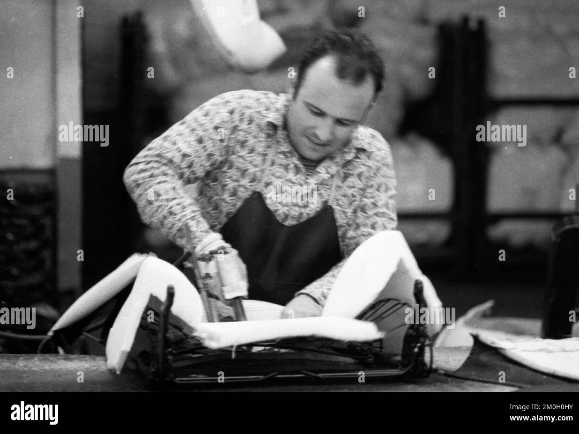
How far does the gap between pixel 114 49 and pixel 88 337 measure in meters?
1.21

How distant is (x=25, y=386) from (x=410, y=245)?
5.53 feet

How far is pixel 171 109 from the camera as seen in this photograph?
311 cm

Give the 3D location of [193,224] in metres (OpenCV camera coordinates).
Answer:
(-0.38, 0.03, 2.93)

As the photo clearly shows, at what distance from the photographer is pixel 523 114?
3157 millimetres

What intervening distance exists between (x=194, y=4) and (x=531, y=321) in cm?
198

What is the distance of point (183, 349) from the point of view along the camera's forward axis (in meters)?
2.86

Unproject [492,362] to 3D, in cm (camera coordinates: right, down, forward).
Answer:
(85, 61, 309)

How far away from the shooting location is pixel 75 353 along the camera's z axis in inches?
122

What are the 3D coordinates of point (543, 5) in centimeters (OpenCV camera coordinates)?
(108, -90, 313)

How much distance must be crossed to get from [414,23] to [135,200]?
139 cm

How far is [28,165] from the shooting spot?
3.11m

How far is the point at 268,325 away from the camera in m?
2.83

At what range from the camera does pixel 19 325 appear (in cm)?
312

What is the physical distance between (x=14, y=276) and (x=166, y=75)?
1063mm

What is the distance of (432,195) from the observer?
3162 mm

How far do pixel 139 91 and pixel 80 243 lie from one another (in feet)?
2.26

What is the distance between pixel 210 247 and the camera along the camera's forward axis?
2929mm
